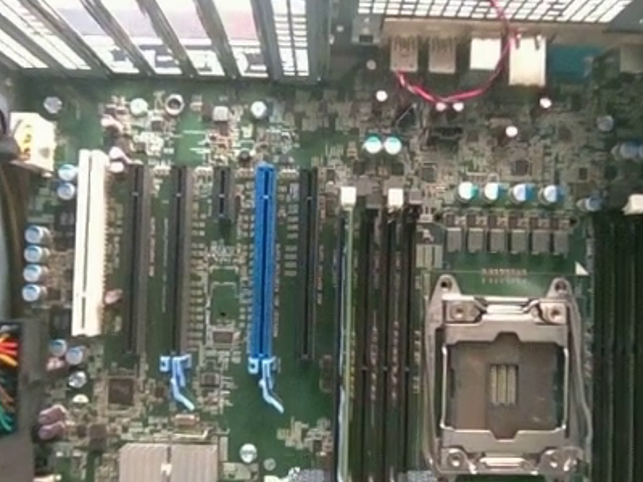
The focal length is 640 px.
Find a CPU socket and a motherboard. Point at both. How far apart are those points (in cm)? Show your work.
CPU socket: pixel (503, 373), depth ≈ 30.9 cm
Motherboard: pixel (336, 279), depth ≈ 31.1 cm
Difference in the image plane ≈ 9.3 cm
Depth difference = 31.1 - 30.9 = 0.2 cm
Total distance = √(difference in the image plane² + depth difference²) = √(9.3² + 0.2²) = 9.3 cm
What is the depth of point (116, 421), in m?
0.306
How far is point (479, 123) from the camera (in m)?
0.317
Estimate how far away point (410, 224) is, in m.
0.308
